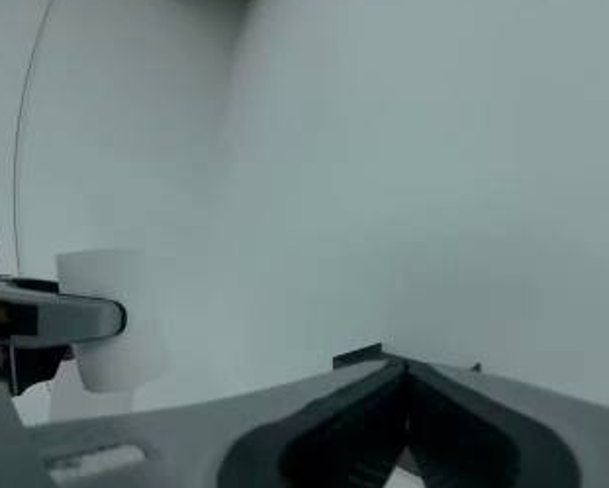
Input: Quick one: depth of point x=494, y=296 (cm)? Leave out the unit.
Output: 30.2
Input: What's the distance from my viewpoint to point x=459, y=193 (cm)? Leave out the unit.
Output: 34.6
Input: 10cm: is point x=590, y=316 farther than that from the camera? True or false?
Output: True.
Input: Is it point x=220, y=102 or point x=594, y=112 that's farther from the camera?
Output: point x=220, y=102
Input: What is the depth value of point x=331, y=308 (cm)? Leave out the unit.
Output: 57.4
